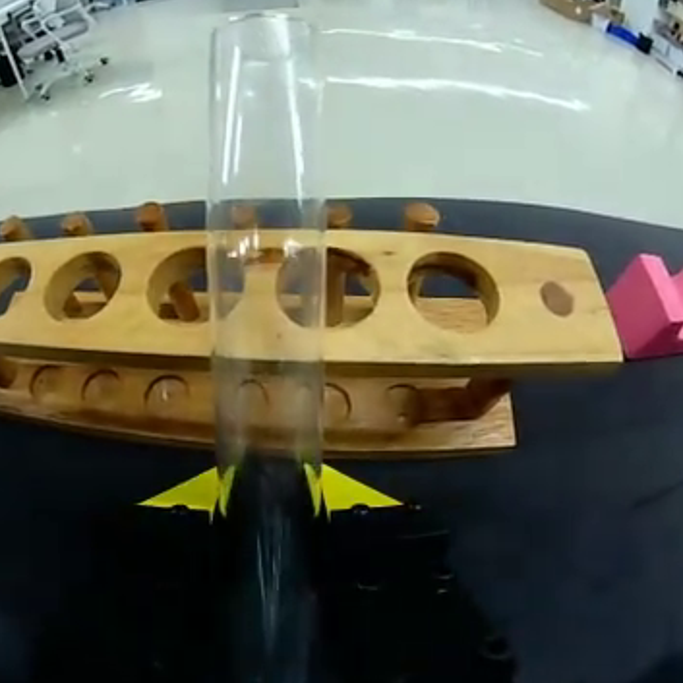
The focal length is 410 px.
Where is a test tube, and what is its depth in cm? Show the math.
Location: (266, 207)
Edge pixels: (213, 372), (322, 372)
Apparent size = 322 − 213 = 109 px
Actual size ≈ 2.2 cm
Depth = focal length × actual size / apparent size = 410 × 2.2 / 109 = 8.3 cm
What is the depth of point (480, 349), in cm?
7.9
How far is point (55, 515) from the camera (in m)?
0.14
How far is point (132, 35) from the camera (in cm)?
265.5
